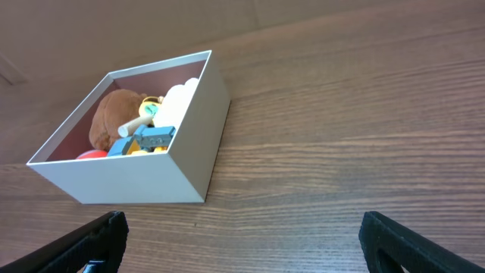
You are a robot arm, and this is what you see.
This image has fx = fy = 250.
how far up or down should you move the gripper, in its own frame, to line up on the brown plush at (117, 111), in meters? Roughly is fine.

down 0.04 meters

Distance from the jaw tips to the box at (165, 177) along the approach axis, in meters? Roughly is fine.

0.14 meters

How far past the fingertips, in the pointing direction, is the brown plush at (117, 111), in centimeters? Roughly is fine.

25 centimeters

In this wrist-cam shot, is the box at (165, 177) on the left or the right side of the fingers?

left

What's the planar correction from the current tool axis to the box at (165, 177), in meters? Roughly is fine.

left 0.08 meters / down 0.07 meters

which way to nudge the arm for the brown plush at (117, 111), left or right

left

